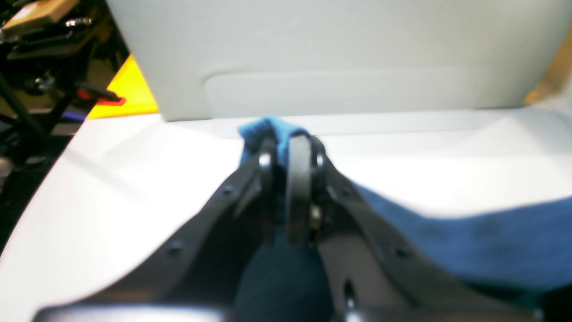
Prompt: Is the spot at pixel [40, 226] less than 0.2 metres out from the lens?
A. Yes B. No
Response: B

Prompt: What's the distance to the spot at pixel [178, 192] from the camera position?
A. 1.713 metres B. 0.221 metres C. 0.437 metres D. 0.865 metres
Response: C

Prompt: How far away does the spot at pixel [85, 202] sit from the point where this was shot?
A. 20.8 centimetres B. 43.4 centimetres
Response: B

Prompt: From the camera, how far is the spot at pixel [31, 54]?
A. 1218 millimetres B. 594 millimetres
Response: B

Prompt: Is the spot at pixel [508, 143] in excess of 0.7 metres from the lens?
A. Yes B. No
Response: B

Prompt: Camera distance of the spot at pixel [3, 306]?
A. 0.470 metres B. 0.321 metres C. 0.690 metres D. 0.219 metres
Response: B

